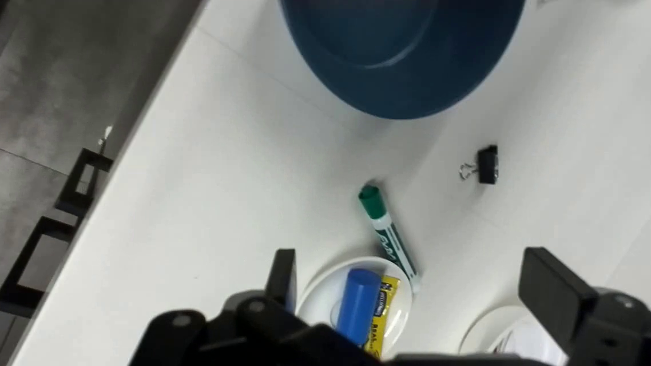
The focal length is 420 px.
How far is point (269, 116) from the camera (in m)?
0.30
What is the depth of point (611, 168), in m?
0.48
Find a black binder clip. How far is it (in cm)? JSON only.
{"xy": [487, 165], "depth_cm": 38.5}
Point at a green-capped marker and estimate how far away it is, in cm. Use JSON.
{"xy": [389, 238], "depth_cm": 36.2}
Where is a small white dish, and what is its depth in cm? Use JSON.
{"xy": [320, 297], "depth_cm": 36.8}
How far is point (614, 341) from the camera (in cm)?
9.1
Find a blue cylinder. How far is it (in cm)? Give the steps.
Position in the image: (358, 305)
Edges: (340, 302), (375, 310)
Apparent size = √((375 - 340)² + (310 - 302)²) = 36 px
Real size ≈ 3.0 cm
Distance from the camera = focal length · real size / apparent size = 420 · 3.0 / 36 = 35.0 cm
